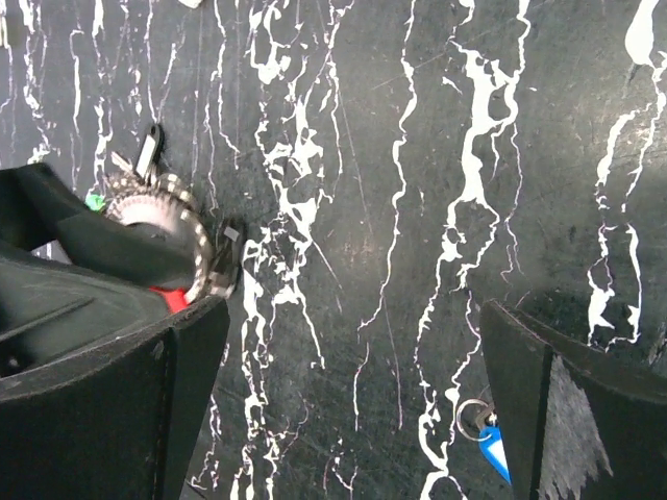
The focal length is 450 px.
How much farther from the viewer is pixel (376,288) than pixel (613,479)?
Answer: Around 16.4 centimeters.
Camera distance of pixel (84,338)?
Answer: Around 24.1 centimeters.
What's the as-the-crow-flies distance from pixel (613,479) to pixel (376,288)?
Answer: Around 16.6 centimeters.
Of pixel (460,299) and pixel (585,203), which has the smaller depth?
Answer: Pixel (585,203).
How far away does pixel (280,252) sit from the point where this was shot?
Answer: Around 26.9 centimeters.
